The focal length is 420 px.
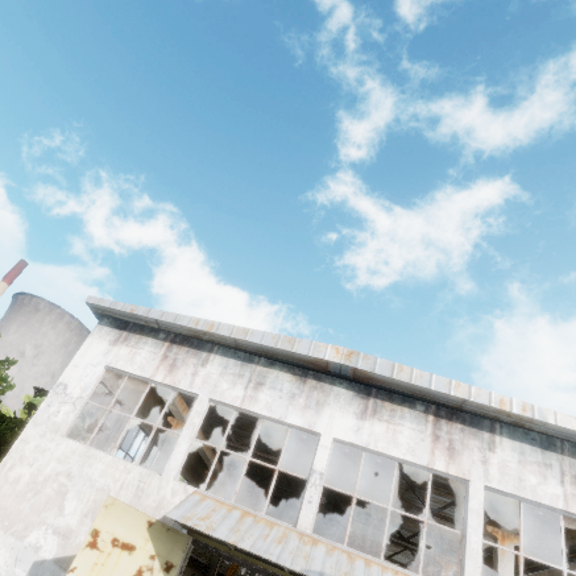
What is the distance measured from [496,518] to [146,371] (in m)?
13.2

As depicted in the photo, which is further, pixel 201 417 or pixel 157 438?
pixel 157 438

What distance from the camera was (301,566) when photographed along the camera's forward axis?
31.3 ft

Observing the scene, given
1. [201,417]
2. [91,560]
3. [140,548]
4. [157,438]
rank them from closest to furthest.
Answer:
1. [91,560]
2. [140,548]
3. [201,417]
4. [157,438]

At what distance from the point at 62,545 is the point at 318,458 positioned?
24.2 ft

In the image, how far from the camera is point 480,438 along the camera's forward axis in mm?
12581

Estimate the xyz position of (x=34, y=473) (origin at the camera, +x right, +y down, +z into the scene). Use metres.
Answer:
(-7.69, 5.63, 12.27)

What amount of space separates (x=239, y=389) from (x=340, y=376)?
3.37 metres

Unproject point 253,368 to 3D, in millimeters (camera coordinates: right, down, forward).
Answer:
(-1219, 2722, 14204)

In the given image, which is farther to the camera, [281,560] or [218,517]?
[218,517]

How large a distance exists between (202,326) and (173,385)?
87.0 inches

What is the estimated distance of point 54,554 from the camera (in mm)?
10982

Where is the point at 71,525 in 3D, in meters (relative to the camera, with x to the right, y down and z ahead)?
(-6.06, 6.62, 11.40)

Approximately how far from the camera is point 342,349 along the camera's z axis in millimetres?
13802

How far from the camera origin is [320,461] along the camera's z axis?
12283 mm

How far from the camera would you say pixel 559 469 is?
12009 mm

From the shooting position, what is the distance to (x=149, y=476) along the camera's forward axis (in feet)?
39.9

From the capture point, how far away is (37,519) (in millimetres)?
11498

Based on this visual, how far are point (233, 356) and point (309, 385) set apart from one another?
9.08 feet

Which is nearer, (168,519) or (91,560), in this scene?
(91,560)

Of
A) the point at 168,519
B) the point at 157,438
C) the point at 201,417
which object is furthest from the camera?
the point at 157,438

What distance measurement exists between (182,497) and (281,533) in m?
3.00

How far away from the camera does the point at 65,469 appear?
1233 centimetres
